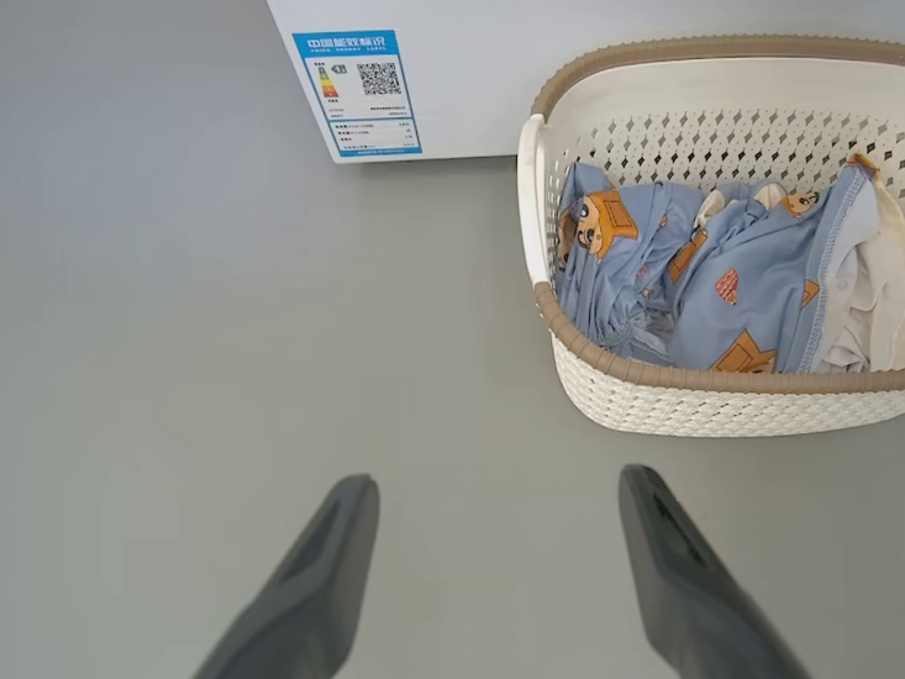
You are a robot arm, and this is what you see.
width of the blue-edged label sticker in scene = 6.2 centimetres
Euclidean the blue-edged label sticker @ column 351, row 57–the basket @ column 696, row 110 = 22.0 centimetres
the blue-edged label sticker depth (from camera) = 37.5 centimetres
